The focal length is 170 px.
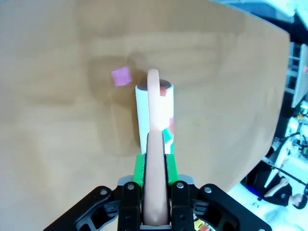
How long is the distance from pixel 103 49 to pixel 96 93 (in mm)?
50

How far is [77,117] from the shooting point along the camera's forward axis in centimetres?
18.8

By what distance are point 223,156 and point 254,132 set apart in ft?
0.61

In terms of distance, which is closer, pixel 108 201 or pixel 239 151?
pixel 108 201

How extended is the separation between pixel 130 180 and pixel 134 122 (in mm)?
124

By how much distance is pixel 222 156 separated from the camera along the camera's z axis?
1.414 ft

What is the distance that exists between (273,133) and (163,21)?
2.604 ft

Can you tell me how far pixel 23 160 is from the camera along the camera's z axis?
6.36 inches

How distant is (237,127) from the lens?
0.42m

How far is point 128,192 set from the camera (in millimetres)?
102

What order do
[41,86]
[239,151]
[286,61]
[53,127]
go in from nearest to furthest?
[41,86] → [53,127] → [239,151] → [286,61]

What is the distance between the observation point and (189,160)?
0.34 meters

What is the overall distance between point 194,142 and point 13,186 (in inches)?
12.33

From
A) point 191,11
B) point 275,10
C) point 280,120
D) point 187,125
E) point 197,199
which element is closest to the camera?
point 197,199

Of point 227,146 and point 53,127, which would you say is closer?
point 53,127

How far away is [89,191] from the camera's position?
0.754 ft

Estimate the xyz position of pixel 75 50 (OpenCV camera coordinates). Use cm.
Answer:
(-8.2, -7.1, 16.1)

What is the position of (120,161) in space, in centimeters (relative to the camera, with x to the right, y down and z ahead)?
(-4.7, 6.3, 24.5)

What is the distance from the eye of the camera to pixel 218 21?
26.0 centimetres

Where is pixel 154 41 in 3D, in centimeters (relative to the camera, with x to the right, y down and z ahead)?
(0.1, -9.8, 20.9)

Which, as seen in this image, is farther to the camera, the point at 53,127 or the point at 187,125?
the point at 187,125

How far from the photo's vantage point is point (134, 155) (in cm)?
25.5

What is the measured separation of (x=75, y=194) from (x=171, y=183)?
17.5 cm
